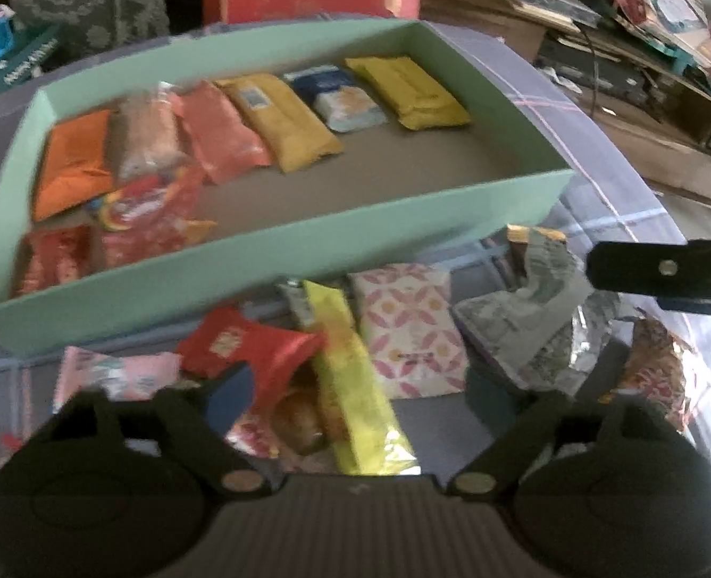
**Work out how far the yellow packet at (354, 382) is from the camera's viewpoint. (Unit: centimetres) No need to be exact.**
18 centimetres

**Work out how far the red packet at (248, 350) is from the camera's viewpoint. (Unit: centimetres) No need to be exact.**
18 centimetres

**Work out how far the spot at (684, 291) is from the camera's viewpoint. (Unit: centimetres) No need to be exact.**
9 centimetres

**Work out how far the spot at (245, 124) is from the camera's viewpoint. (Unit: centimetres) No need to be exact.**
30 centimetres

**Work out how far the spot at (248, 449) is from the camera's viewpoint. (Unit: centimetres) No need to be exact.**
18 centimetres

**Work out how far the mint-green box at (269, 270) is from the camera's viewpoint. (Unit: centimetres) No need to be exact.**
20 centimetres

